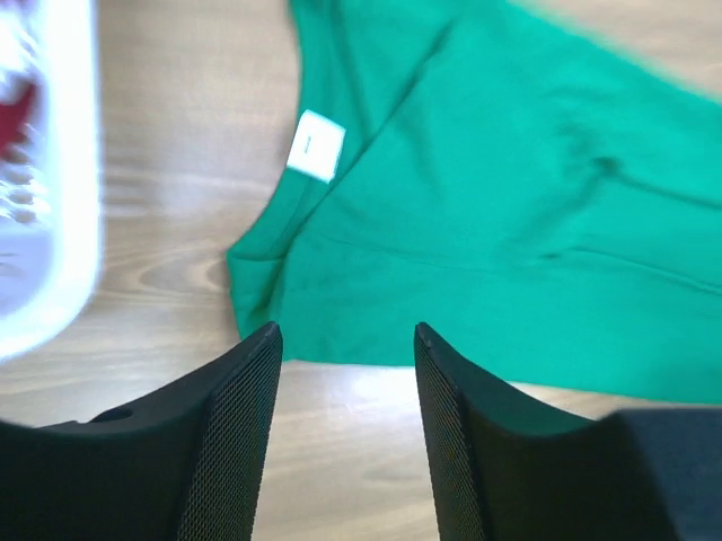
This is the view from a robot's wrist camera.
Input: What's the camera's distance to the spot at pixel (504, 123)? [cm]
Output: 30.7
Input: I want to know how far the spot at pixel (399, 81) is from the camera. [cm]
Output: 28.2
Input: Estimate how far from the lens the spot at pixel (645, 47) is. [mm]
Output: 352
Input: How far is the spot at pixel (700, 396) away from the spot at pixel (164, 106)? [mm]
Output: 500
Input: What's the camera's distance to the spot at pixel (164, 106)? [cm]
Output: 24.4
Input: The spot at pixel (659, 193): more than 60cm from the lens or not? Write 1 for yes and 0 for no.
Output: 0
